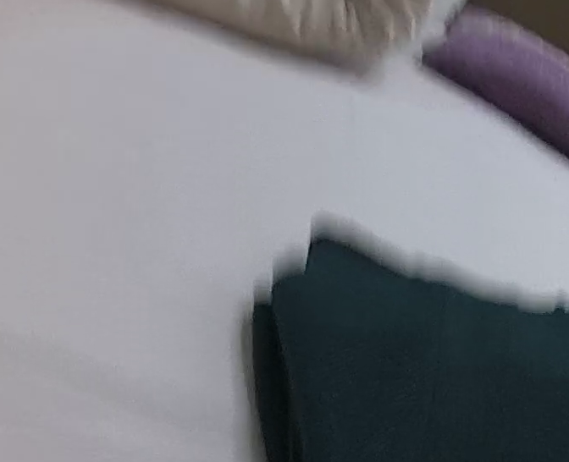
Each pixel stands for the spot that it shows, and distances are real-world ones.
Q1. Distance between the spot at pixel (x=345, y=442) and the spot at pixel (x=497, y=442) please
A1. about 7.1 cm

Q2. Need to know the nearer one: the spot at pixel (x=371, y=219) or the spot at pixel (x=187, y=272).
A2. the spot at pixel (x=187, y=272)

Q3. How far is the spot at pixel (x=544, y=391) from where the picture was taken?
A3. about 22.5 cm

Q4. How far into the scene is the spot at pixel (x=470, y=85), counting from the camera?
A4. about 80.1 cm

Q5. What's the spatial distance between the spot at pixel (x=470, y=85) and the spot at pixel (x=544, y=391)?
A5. about 68.3 cm

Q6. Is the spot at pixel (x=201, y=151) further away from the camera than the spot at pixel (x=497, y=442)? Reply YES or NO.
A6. YES

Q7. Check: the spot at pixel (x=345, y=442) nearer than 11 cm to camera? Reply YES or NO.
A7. NO

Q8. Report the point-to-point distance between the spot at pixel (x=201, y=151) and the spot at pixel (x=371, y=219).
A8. about 12.3 cm

